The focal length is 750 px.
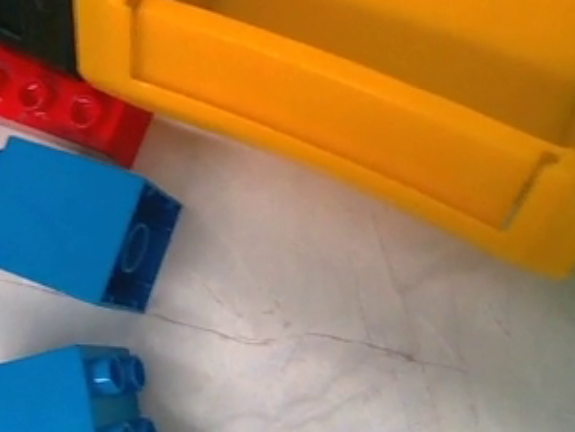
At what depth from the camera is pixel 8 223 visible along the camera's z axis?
175 mm

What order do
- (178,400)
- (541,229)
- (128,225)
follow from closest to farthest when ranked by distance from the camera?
(541,229) → (128,225) → (178,400)

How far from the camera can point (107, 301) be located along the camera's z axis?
0.566 feet

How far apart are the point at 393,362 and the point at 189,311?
54mm

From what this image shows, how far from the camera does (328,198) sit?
7.74 inches

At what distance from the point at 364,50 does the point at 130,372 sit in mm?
102

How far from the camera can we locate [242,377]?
0.19m

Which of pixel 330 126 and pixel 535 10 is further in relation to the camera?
pixel 535 10

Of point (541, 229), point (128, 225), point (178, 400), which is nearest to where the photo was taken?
point (541, 229)

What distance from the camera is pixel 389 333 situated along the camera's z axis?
0.19 meters

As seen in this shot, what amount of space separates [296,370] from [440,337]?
0.04 m

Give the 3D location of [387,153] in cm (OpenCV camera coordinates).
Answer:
(2.1, -1.3, 15.9)

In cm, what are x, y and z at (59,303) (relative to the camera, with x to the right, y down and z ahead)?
(-6.3, 2.4, 20.2)

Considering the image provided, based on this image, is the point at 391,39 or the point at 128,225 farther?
the point at 391,39

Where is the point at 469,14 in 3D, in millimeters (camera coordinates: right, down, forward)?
(47, -52, 196)

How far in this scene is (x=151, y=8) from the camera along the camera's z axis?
163 mm

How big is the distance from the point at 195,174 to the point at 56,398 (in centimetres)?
7.1

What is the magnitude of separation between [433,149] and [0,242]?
102 millimetres

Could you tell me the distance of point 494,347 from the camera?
183 mm

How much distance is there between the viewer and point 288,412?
18.8cm

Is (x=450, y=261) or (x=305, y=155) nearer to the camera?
(x=305, y=155)

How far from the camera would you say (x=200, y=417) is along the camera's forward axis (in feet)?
0.63
